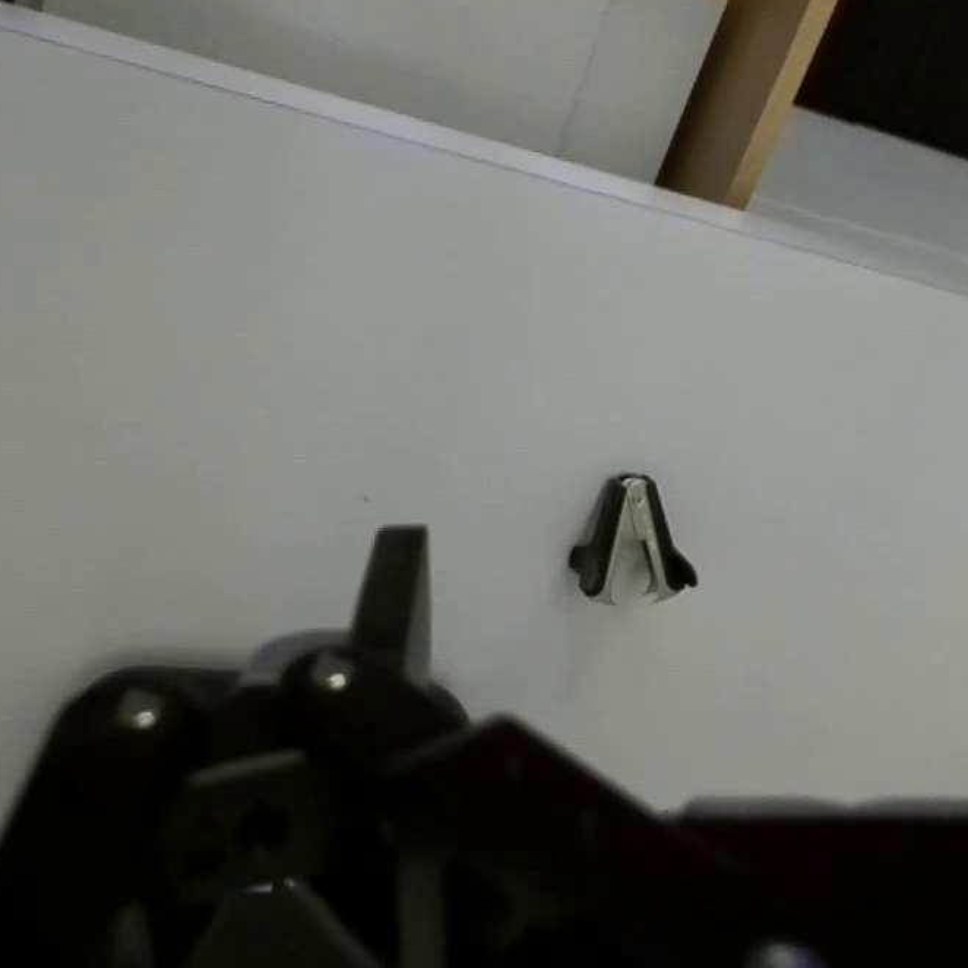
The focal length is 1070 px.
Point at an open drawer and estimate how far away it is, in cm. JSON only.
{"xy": [777, 76], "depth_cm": 42.5}
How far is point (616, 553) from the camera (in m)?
0.448
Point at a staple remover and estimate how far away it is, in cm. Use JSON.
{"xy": [635, 540], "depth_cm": 45.6}
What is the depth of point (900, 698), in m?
0.556
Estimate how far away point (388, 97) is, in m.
0.462
